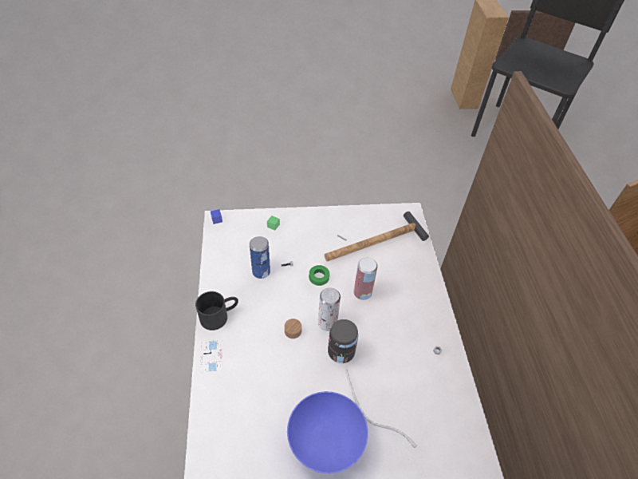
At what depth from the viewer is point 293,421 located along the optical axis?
44.80 inches

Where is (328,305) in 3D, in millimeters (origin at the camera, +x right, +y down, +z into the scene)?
(25, 163, 1239)

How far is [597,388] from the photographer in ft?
3.38

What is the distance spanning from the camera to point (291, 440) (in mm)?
1109

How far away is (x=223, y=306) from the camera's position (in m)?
1.29

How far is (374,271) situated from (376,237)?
0.23m

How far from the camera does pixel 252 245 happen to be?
1.35 m

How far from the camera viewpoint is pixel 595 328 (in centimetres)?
103.0

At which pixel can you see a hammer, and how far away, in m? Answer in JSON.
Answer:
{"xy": [381, 238], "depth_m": 1.527}

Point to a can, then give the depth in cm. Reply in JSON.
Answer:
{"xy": [260, 257], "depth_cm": 136.1}

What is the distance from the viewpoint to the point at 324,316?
1.28 meters

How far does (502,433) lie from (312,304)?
0.70 metres

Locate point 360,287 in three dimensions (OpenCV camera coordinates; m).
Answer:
(0.114, 0.129, 1.359)

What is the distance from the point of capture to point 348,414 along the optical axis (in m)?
1.17

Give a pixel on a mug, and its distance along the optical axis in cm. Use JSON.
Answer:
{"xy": [212, 306], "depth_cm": 136.8}

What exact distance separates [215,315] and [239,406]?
23.3cm

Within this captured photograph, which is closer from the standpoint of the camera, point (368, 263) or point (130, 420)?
point (368, 263)

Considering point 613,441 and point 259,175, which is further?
point 259,175

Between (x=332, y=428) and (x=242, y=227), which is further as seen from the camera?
(x=242, y=227)

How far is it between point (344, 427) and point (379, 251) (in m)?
0.55
